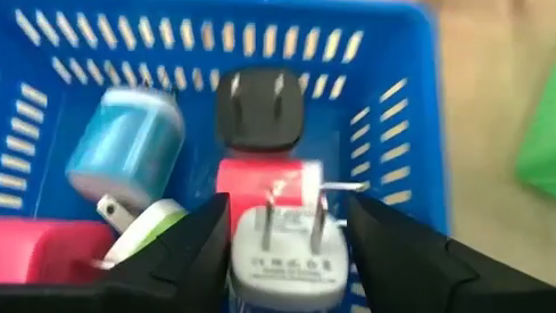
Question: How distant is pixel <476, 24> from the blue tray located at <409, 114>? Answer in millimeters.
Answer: 96 millimetres

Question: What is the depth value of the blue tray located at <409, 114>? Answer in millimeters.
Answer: 111 millimetres

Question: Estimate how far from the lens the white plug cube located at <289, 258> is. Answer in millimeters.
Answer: 90 millimetres

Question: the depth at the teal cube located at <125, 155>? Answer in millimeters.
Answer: 115 millimetres

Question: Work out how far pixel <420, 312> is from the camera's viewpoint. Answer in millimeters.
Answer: 72 millimetres

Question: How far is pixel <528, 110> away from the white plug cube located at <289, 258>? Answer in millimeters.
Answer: 137 millimetres

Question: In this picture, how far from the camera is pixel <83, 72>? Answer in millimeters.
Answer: 142 millimetres

